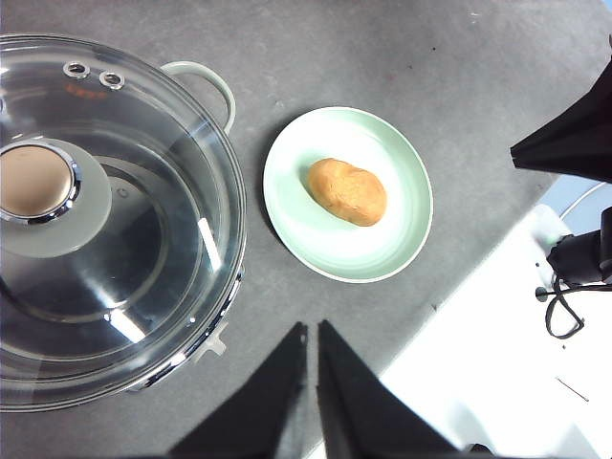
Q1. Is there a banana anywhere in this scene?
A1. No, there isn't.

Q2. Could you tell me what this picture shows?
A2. A pale round plate holding a lumpy orange-brown item sits on a grey surface beside a pot with a clear lid, with a dark gripper finger at the right edge.

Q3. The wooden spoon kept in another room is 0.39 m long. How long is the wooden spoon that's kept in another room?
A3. 0.39 m

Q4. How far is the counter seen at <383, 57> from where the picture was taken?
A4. about 57.3 cm

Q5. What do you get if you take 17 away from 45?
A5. 28

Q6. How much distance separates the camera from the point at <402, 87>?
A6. about 57.1 cm

